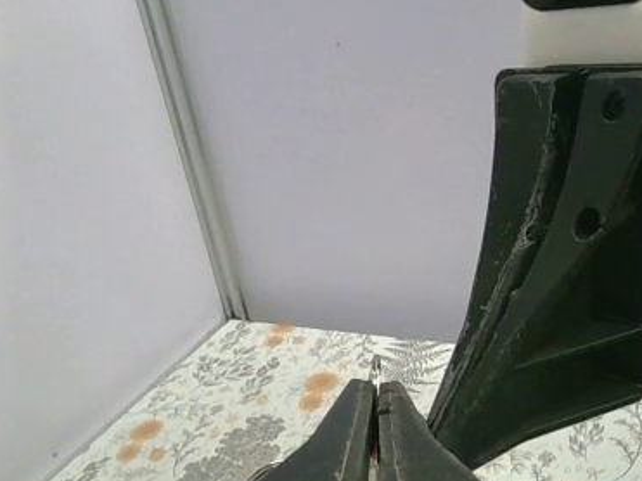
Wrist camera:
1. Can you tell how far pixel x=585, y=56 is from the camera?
20.4 cm
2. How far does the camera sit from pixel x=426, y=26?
77.5 cm
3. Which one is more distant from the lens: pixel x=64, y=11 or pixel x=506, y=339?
Pixel x=64, y=11
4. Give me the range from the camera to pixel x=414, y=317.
94.7 cm
